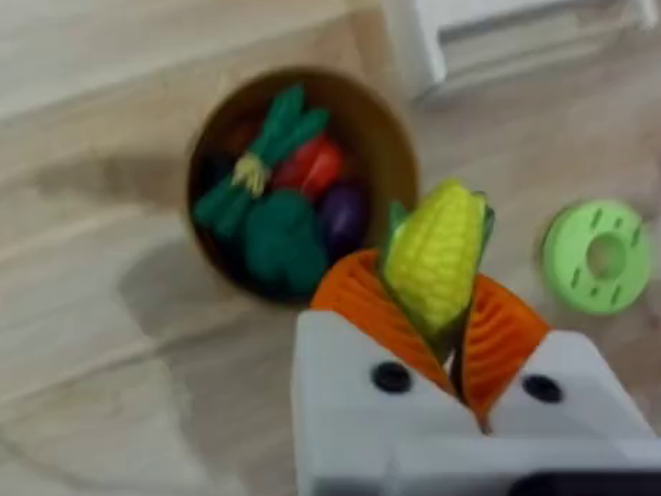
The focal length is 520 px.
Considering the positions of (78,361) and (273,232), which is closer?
(273,232)

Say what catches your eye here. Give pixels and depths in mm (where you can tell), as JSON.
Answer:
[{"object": "vegetable", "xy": [433, 254]}, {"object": "bucket", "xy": [390, 131], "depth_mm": 319}]

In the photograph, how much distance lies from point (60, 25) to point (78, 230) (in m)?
0.145

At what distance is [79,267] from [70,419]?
0.107 meters

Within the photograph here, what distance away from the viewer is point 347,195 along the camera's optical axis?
1.145 feet

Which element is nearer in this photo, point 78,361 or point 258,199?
point 258,199

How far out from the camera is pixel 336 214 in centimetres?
34.5

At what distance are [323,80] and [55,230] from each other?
0.211 metres

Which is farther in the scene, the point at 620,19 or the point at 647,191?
the point at 647,191

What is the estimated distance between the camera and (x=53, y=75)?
35.2cm

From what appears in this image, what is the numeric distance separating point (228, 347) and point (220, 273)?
0.112 m

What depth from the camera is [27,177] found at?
1.136 feet

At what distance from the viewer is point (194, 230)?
0.281 m

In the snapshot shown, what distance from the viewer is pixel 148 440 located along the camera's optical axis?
36.4 cm

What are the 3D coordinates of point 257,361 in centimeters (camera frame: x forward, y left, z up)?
(38.5, 5.5, -8.5)

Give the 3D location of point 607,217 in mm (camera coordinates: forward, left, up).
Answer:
(439, -219, 24)

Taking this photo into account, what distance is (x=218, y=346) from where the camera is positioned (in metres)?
0.378

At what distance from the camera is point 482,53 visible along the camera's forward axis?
42.1 cm
